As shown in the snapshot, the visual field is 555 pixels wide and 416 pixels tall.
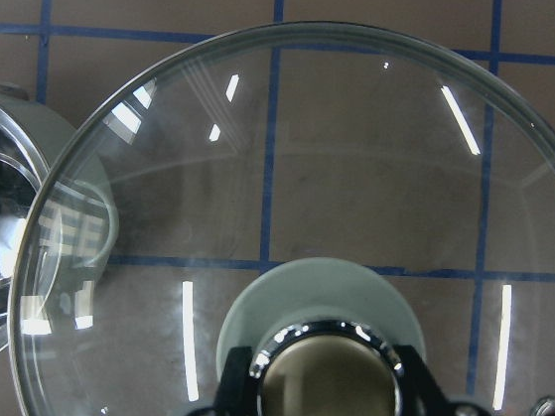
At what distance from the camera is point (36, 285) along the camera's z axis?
20.7 cm

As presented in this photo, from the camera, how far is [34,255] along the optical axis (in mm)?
205

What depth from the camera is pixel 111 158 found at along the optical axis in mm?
218

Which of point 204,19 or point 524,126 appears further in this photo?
point 204,19

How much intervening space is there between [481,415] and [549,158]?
0.442 feet

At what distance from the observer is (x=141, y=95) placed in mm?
206

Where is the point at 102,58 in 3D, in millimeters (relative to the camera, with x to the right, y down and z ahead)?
(-182, -156, 480)

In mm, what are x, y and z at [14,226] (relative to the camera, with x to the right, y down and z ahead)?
(-254, 18, 450)

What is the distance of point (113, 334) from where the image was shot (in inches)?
9.14

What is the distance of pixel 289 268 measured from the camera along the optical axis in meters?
0.157

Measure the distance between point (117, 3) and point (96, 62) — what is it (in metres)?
0.065

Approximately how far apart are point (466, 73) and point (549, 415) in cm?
14.6

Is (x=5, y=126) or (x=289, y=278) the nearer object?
(x=289, y=278)

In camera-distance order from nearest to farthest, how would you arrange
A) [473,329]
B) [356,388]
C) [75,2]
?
[356,388] → [473,329] → [75,2]

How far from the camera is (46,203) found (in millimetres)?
203

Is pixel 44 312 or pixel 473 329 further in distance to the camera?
pixel 473 329

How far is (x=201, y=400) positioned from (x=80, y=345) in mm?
73

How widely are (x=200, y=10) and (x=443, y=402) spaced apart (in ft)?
1.511

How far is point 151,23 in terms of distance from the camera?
0.479 m

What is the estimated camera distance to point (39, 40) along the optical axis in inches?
18.84

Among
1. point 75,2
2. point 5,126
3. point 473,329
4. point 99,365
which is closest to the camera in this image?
point 99,365

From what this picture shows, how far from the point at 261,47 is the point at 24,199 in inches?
13.64

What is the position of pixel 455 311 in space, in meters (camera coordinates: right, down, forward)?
(0.172, 0.100, 0.442)
